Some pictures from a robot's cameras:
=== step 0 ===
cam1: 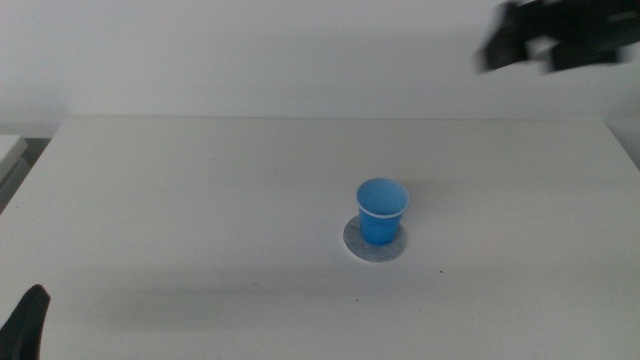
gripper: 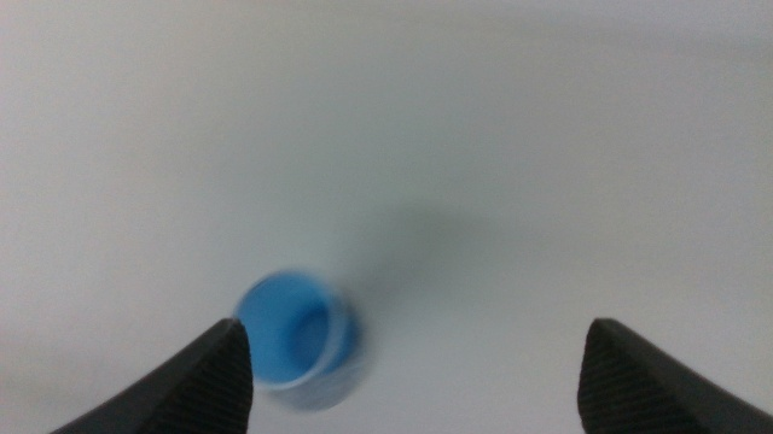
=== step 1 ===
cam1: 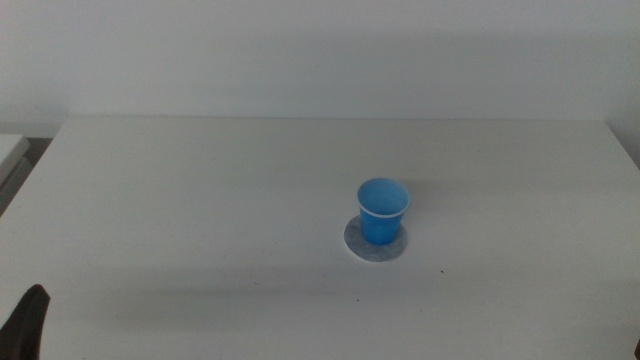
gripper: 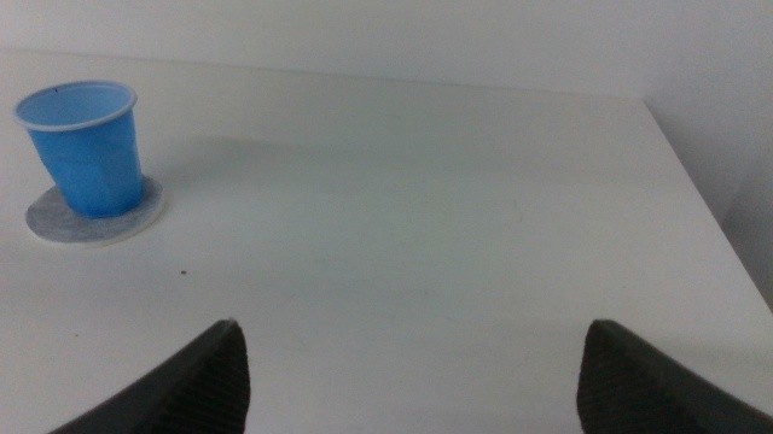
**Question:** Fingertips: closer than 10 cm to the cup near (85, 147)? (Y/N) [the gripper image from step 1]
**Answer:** N

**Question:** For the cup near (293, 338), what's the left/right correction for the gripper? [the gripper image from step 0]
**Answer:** Best guess: 7.1 cm to the left.

